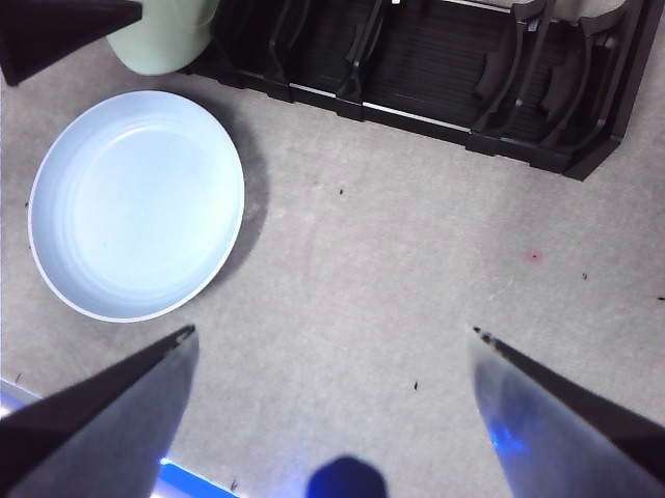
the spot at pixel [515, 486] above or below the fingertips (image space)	below
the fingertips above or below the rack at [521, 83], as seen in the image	below
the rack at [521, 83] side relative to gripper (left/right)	right
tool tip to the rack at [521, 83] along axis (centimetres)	23.1
